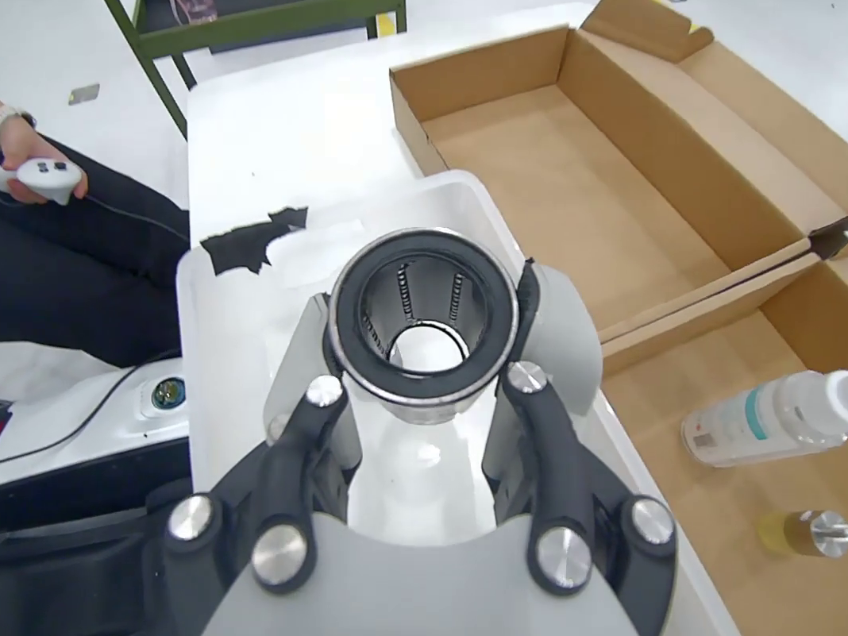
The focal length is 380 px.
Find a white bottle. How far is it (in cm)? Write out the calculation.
Position in the image: (806, 413)
Endpoints: (793, 374), (810, 453)
Apparent size = sqrt((810 - 793)^2 + (453 - 374)^2) = 81 px
Physical size: about 3.8 cm
Distance = focal length * physical size / apparent size = 380 * 3.8 / 81 = 17.8 cm
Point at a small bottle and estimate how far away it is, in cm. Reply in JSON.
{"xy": [813, 532], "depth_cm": 18.7}
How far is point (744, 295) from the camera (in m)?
0.236
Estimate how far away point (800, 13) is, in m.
1.768
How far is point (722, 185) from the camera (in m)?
0.300
